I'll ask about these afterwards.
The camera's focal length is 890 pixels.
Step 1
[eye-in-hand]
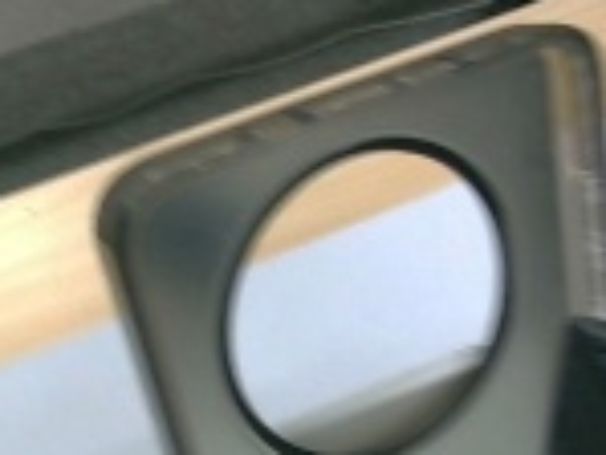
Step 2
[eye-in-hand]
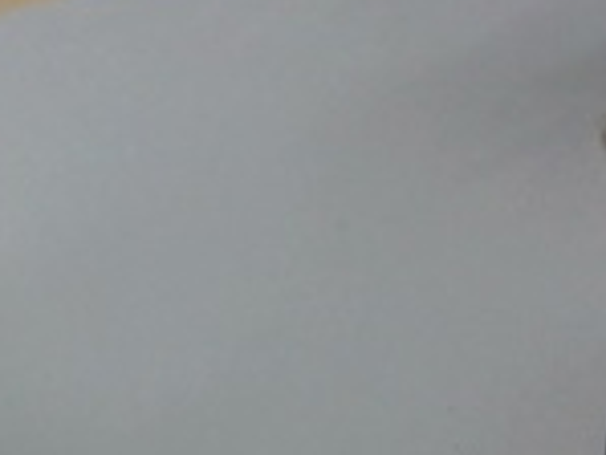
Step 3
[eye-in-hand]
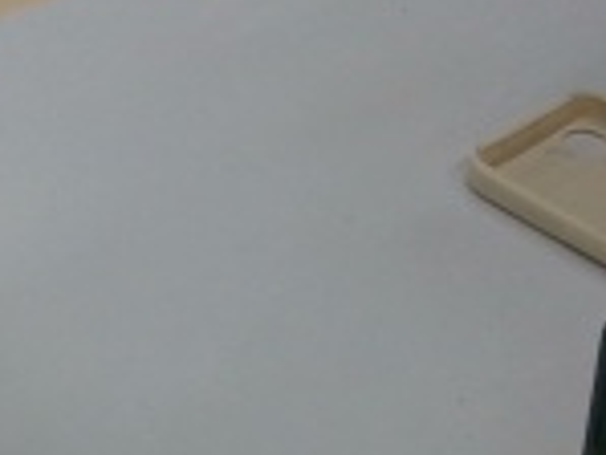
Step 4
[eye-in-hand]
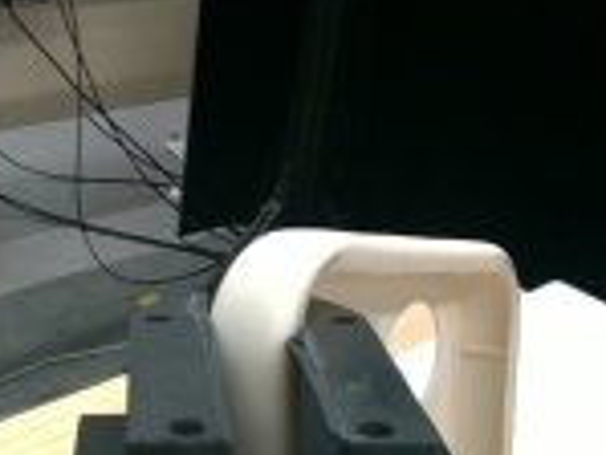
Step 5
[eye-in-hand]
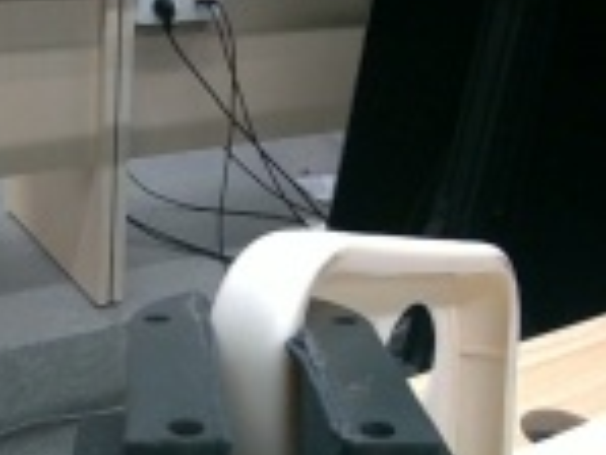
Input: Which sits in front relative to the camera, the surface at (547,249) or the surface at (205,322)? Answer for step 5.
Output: The surface at (205,322)
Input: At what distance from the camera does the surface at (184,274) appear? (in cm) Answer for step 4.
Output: 191.9 cm
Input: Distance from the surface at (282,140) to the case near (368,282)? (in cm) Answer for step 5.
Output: 197.5 cm
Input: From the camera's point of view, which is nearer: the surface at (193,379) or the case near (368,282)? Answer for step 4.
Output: The surface at (193,379)
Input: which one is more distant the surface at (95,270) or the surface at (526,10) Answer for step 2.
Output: The surface at (526,10)
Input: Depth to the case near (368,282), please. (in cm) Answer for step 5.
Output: 12.7 cm
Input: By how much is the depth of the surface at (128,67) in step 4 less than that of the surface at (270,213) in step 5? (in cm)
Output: 42.0 cm
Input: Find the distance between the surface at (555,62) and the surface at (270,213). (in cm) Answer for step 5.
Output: 92.4 cm
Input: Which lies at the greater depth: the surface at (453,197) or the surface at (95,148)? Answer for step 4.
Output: The surface at (95,148)
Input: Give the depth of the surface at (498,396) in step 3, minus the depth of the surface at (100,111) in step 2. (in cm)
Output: -11.6 cm
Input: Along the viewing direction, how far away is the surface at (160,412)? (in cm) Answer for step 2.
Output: 25.8 cm
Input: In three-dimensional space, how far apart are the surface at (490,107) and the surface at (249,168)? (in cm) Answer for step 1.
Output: 3.8 cm
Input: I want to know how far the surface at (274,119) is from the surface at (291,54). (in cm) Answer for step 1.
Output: 142.4 cm
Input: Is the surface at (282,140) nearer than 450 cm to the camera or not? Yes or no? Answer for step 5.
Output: Yes
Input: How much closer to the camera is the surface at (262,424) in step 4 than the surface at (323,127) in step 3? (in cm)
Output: 29.2 cm
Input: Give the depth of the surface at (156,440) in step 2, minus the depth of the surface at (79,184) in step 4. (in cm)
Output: -194.6 cm
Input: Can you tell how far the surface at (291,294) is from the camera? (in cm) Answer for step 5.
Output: 10.5 cm
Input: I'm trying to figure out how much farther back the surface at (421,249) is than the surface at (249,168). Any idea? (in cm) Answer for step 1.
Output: 18.7 cm
